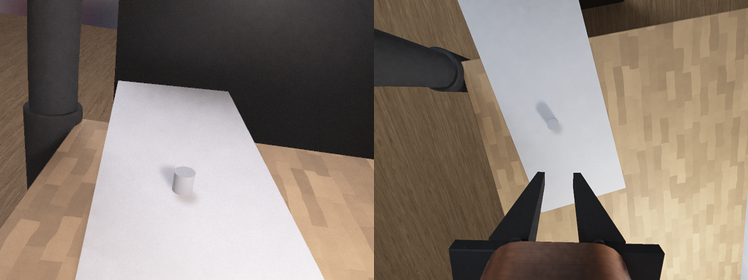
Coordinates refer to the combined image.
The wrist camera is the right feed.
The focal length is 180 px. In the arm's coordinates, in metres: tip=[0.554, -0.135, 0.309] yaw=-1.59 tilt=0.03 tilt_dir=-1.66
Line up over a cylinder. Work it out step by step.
Cylinder: pixel (552, 124)
Where the gripper would land: (556, 128)
Error right in the picture ≈ -0.008 m
Error up in the picture ≈ 0.009 m
Picture right, in the arm's axes = (cos(yaw), sin(yaw)) = (cos(-1.59), sin(-1.59)) = (-0.019, -1.000)
Picture up, in the arm's axes = (-sin(yaw), cos(yaw)) = (1.000, -0.019)
Move = error right × picture right + error up × picture up = -0.008 × (-0.019, -1.000) + 0.009 × (1.000, -0.019) = (0.009, 0.008) m
Target = tip + move = (0.554, -0.135) + (0.009, 0.008) = (0.563, -0.127) m
Length of the move = √(0.009² + 0.008²) = 0.012 m
Lined up before moving (within 0.02 m)? 0.012 < 0.02, so yes
